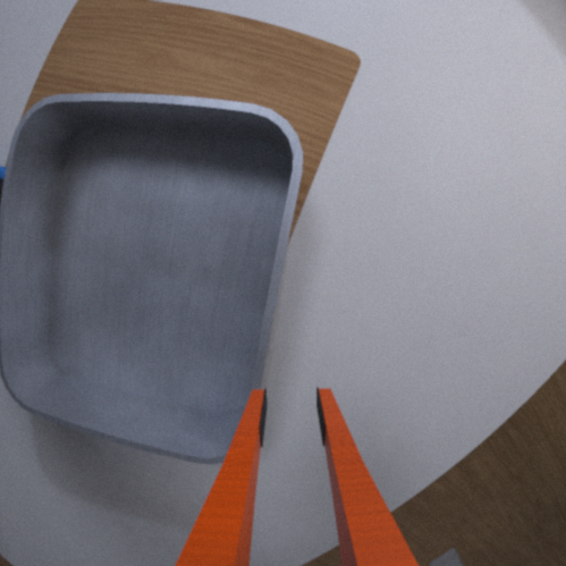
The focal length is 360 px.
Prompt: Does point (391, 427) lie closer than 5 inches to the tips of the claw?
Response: no

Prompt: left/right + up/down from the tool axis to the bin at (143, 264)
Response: That's 4.8 inches to the left and 1.7 inches up.

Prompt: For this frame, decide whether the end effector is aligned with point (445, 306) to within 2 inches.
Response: no

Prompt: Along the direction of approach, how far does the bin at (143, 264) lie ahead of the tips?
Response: Around 6.0 inches forward.

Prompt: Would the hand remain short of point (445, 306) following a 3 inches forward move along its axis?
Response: yes

